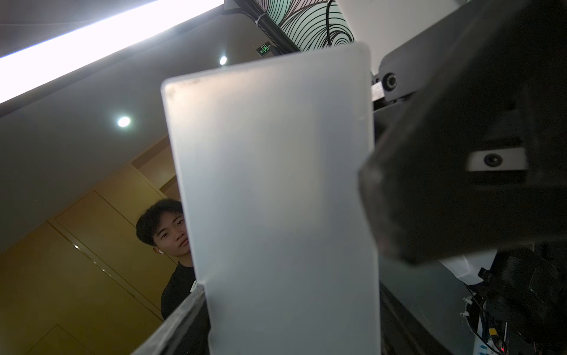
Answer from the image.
Distance from the end of the fingers to the shelved frosted case at 270,122, please.
My estimate: 7.3cm.
